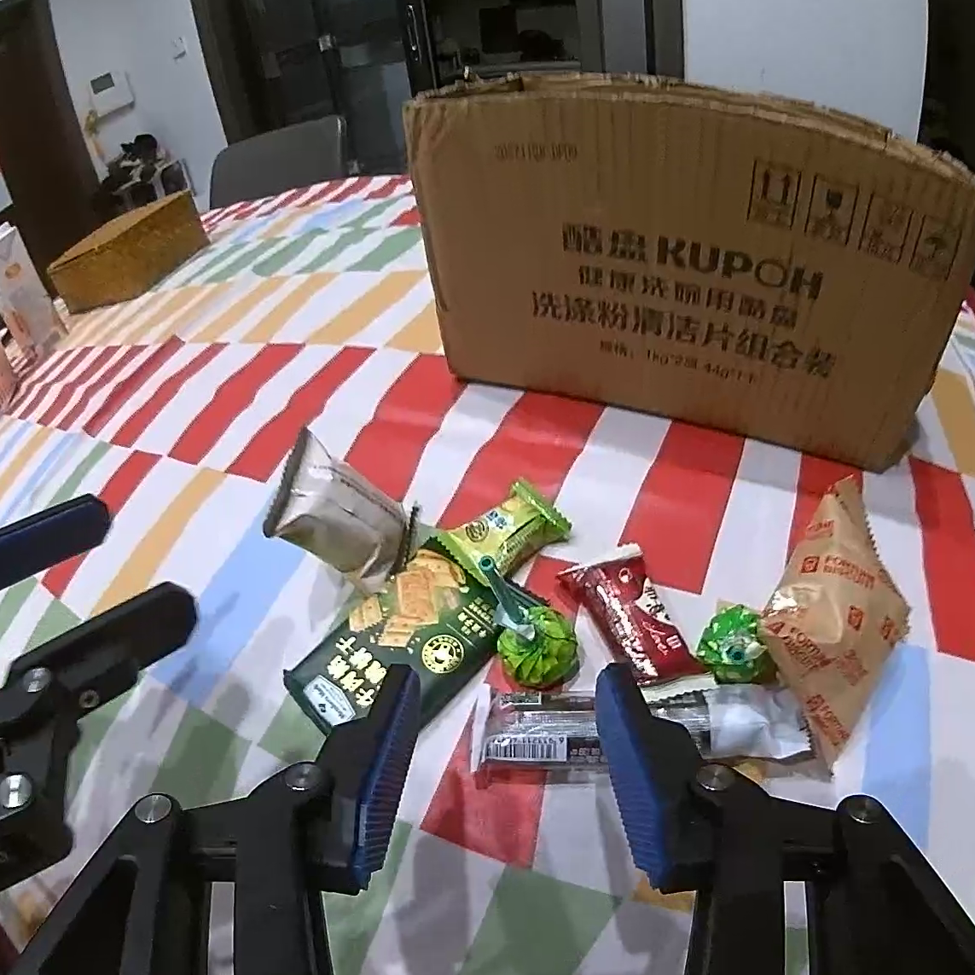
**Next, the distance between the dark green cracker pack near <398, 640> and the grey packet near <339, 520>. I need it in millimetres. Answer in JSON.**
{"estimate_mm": 47}

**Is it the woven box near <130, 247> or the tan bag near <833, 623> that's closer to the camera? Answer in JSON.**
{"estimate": "tan bag"}

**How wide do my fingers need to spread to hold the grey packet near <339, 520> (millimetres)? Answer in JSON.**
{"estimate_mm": 34}

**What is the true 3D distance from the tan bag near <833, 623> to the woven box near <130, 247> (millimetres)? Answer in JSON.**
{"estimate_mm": 739}

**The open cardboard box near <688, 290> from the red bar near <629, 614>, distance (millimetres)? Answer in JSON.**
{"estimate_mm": 125}

